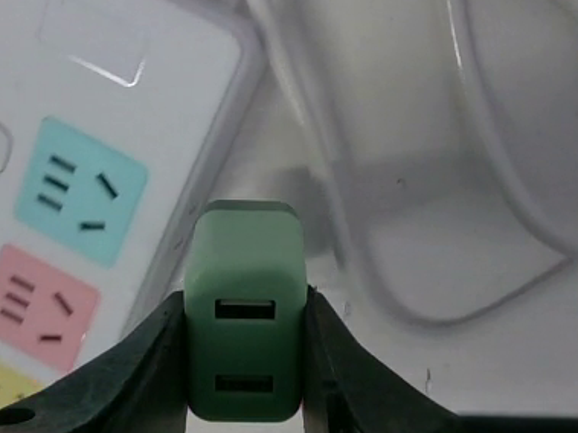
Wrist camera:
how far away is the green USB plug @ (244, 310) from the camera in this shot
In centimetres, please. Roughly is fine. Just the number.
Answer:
13
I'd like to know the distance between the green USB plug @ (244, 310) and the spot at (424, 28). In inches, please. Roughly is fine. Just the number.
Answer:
4
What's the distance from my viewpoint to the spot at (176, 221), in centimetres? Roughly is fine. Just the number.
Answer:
17
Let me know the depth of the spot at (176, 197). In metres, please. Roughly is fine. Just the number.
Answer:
0.16
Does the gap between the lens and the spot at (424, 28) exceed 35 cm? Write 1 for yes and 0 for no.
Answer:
0
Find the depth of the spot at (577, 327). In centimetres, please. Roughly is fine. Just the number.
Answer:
19
